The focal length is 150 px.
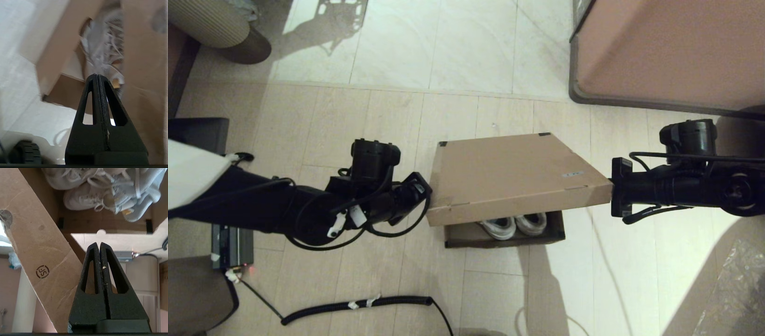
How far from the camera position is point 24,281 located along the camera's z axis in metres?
1.16

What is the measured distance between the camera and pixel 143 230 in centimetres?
42.6

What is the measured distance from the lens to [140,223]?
1.407ft

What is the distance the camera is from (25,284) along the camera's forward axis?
115.5 centimetres
